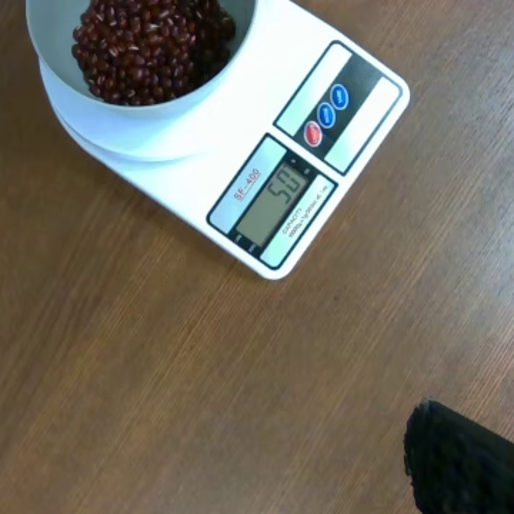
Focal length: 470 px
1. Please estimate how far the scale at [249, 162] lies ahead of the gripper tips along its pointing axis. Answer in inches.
8.5
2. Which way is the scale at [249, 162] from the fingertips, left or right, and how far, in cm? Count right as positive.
3.2
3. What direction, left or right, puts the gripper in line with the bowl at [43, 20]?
left
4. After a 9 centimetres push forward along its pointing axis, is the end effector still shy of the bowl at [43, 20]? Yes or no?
Yes
